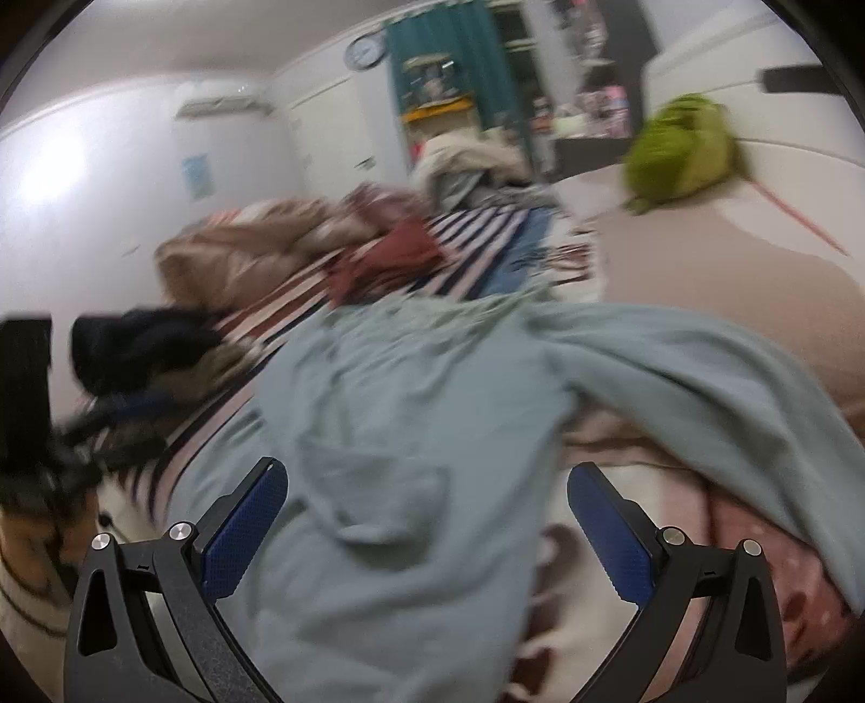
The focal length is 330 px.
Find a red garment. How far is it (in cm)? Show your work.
Location: (373, 269)
Endpoints: (329, 289), (434, 238)
Apparent size = sqrt((434 - 329)^2 + (289 - 238)^2) = 117 px
True size: about 23.7 cm
Distance from the camera = focal length * true size / apparent size = 330 * 23.7 / 117 = 66.8 cm
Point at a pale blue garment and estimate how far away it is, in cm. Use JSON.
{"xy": [412, 418], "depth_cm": 29.1}
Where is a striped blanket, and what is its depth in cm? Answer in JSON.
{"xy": [479, 240], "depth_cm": 81.6}
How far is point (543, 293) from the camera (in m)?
0.41
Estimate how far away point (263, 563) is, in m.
0.19
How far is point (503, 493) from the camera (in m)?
0.20
